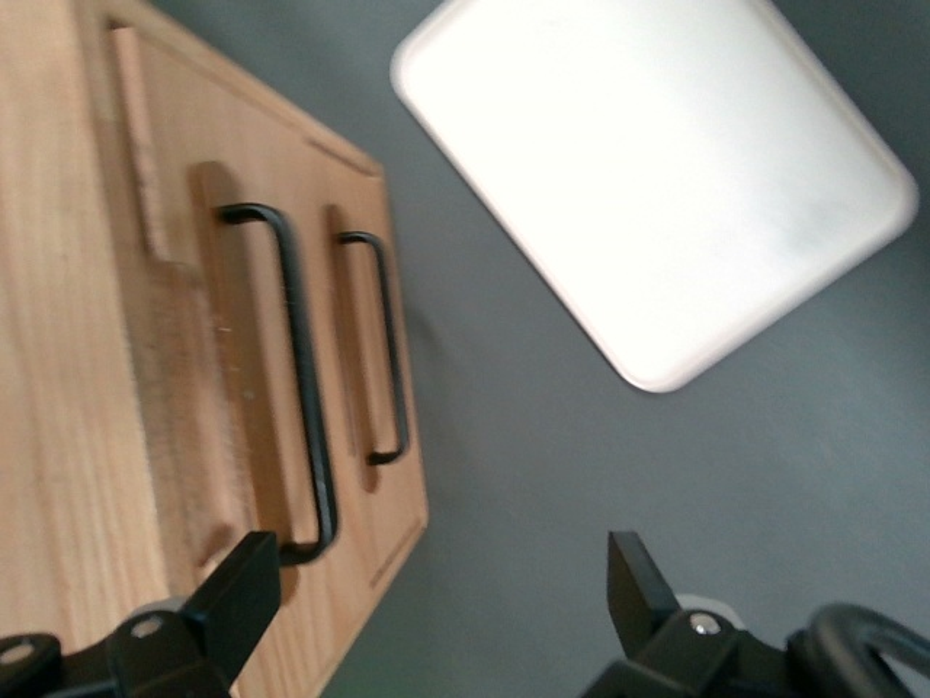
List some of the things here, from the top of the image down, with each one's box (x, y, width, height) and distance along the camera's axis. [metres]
- wooden cabinet: [0, 0, 427, 697], 0.240 m
- white rectangular tray: [392, 0, 525, 391], 0.475 m

